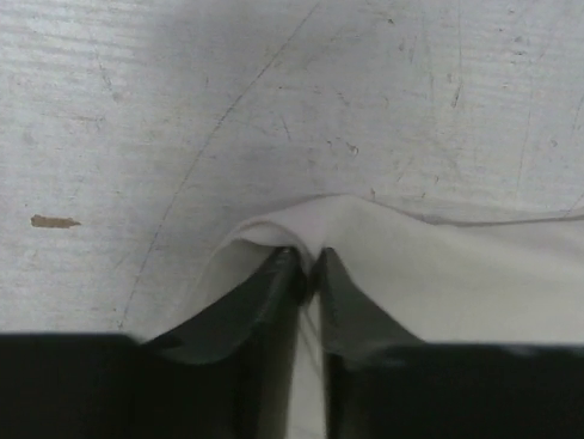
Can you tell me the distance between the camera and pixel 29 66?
4.90 inches

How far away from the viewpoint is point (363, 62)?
0.139m

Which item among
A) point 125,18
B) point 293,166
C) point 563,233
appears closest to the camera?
point 125,18

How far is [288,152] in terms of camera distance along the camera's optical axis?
0.144m

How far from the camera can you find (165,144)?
0.449 feet

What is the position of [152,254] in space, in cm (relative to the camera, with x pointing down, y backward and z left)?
(1.0, -14.7, 4.2)

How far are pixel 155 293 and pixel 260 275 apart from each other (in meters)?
0.053

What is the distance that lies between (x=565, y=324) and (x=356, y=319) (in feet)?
0.446

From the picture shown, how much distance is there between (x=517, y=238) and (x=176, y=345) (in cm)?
13.7

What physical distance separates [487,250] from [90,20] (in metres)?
0.144

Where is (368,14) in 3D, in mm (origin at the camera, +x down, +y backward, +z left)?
(-60, -135, -23)

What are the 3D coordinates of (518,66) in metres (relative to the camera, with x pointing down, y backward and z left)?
(-0.051, -0.148, -0.075)

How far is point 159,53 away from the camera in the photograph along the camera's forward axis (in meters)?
0.129

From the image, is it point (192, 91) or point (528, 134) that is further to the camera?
point (528, 134)

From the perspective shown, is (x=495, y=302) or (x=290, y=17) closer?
(x=290, y=17)

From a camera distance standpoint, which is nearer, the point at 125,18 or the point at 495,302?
the point at 125,18

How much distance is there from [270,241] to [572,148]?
11.3 centimetres

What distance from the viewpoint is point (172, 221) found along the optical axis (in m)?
0.145

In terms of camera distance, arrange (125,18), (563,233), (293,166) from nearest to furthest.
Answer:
(125,18) → (293,166) → (563,233)

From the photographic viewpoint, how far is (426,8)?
13.7cm

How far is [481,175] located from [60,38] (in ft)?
0.442

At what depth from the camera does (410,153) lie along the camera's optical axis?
0.151 m

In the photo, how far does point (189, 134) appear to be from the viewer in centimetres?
13.7
